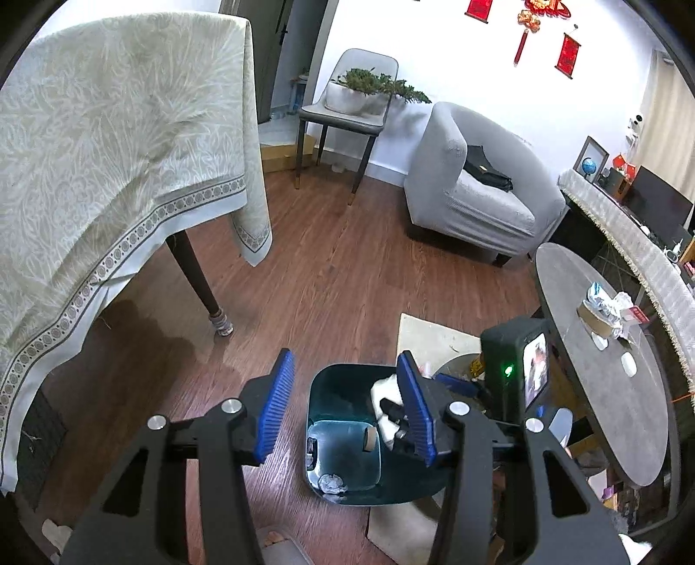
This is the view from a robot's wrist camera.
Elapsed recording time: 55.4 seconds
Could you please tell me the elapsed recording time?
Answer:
55.4 seconds
Compute the depth of point (x=526, y=257) in camera coordinates.
Answer:
Roughly 149.3 cm from the viewpoint.
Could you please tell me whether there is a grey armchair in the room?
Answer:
Yes, there is.
Which is closer to the camera if you compare the spot seen at (x=369, y=438) and point (x=419, y=352)?
Answer:
That would be the spot seen at (x=369, y=438).
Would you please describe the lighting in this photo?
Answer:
Bright and fairly even indoors
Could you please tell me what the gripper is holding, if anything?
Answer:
The gripper isn't holding anything; its jaws are open and empty.
What is the direct line distance between the spot seen at (x=369, y=438) and the spot seen at (x=332, y=483)?
Answer:
Around 14.9 cm, point to point.
What's the range from the camera to the spot seen at (x=332, y=483)?
Answer:
About 45.5 cm from the camera.
